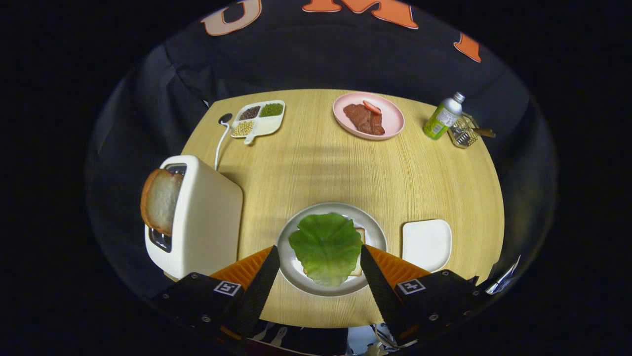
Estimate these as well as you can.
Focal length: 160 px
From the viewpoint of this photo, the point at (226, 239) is 25.2cm away.
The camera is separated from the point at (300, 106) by 47.2cm.
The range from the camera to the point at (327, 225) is 28.9cm.
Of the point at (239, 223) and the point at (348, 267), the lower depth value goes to the point at (348, 267).
